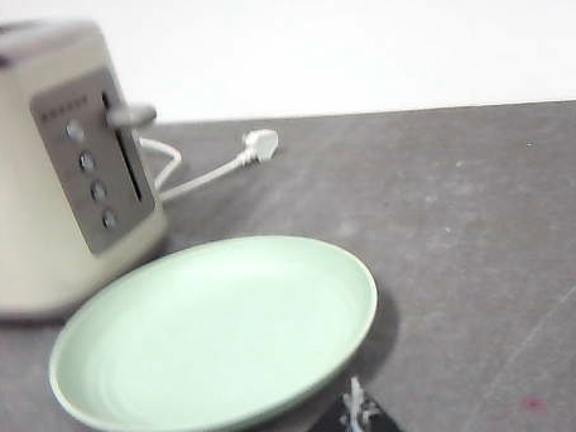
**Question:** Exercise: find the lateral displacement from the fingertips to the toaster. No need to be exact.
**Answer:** left by 198 mm

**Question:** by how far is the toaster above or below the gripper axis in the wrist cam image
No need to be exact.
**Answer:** up by 16 mm

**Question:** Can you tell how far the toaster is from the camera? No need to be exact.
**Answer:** approximately 356 mm

